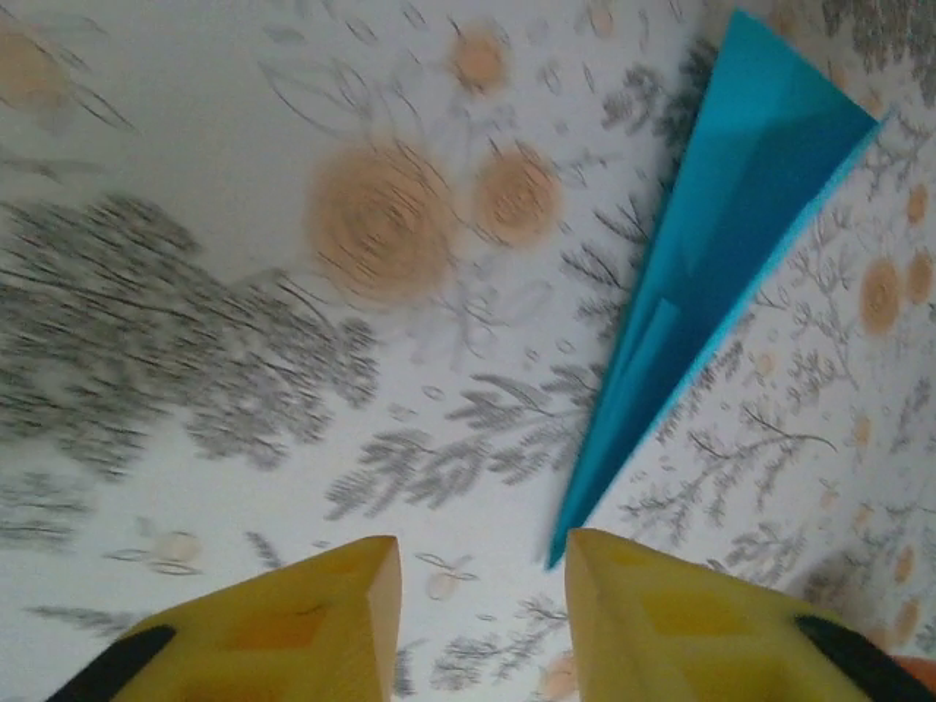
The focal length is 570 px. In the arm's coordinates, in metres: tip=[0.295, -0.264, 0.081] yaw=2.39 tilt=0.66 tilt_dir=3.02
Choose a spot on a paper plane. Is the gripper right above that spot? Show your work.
Paper plane: at (727, 271)
Going straight down, the gripper lands at: (350, 467)
Gap right in the picture ≈ 0.136 m
Gap up in the picture ≈ 0.053 m
Picture right, in the arm's axes = (cos(yaw), sin(yaw)) = (cos(2.39), sin(2.39)) = (-0.731, 0.683)
Picture up, in the arm's axes = (-sin(yaw), cos(yaw)) = (-0.683, -0.731)
Move = gap right × picture right + gap up × picture up = 0.136 × (-0.731, 0.683) + 0.053 × (-0.683, -0.731) = (-0.136, 0.054) m
New position = tip + move = (0.295, -0.264) + (-0.136, 0.054) = (0.159, -0.210) m
Distance to move = √((-0.136)² + 0.054²) = 0.146 m
Lined up (within 0.02 m)? 0.146 ≥ 0.02, so no
